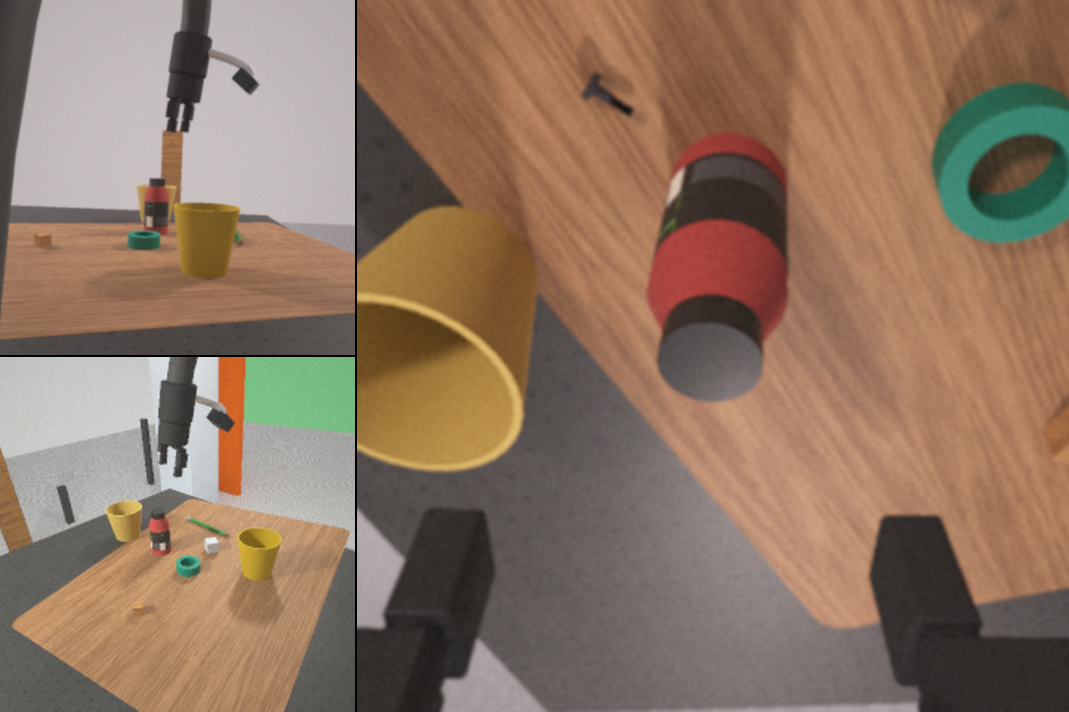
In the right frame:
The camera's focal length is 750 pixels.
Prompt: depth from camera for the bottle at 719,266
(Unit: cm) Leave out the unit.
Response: 21.5

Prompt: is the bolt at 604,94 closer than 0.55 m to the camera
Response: yes

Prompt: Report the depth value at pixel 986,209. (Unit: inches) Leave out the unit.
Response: 10.6

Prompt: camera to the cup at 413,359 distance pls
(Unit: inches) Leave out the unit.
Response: 12.3

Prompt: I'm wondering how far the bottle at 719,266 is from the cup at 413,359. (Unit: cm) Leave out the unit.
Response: 16.5

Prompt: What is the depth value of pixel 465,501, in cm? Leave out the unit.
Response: 43.1

